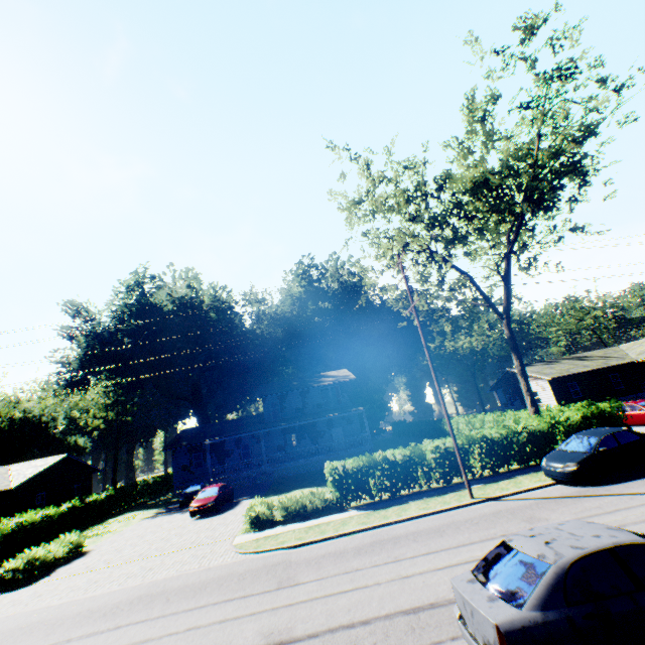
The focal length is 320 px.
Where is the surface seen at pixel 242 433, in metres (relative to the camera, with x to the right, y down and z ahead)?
(-7.52, 10.45, 30.25)

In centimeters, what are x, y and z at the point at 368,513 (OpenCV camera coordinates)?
(207, 861, 1453)

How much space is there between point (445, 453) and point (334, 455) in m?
15.0

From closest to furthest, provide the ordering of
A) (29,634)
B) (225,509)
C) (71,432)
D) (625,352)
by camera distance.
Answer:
(29,634)
(225,509)
(625,352)
(71,432)

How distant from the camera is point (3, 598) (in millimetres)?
13352

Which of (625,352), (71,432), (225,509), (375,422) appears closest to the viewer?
(225,509)

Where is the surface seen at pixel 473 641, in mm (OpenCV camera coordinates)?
(2272, 4810, 4863)

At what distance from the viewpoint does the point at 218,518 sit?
67.7 ft

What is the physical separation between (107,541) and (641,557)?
2644 cm

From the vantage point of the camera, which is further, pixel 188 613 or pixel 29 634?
pixel 29 634

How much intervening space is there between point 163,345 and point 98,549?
2954 cm

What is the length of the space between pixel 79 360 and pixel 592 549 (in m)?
60.2

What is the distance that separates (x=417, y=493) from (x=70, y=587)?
1544 centimetres

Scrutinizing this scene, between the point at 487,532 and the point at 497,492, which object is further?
the point at 497,492

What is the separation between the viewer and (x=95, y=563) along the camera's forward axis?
15938 mm

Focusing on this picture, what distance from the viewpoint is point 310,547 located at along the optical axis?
1209 centimetres

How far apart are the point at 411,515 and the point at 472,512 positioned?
229 cm

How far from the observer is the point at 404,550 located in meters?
10.1

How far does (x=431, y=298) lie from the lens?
22.3 m

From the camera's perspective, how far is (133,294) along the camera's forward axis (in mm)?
53656

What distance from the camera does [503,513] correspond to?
37.8 ft

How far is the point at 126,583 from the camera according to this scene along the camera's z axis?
1223cm

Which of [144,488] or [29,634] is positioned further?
[144,488]
